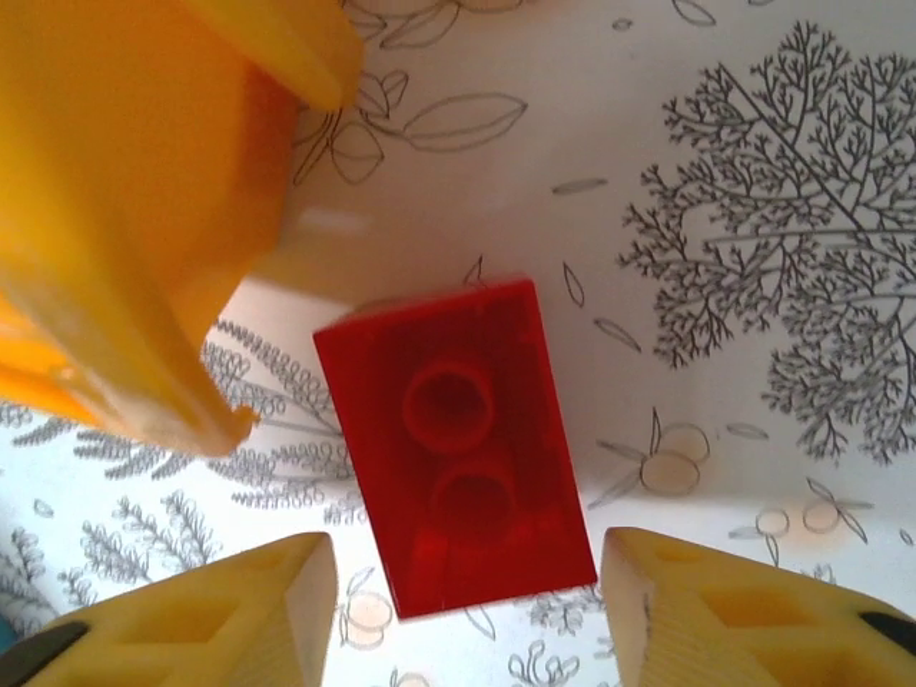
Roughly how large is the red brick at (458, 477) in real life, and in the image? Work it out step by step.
True size ≈ 4.7 cm
Opposite edges: (422, 303), (485, 602)
Size in the image = sqrt((485 - 422)^2 + (602 - 303)^2) = 306 px
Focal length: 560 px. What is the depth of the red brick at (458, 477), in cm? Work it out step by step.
Distance from the camera = focal length * true size / size in the image = 560 * 4.7 / 306 = 8.6 cm
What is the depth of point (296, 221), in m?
0.10
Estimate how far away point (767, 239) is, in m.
0.10
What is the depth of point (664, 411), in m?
0.10
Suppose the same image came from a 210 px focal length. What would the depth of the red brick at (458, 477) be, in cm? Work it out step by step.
Distance from the camera = focal length * true size / size in the image = 210 * 4.7 / 306 = 3.2 cm
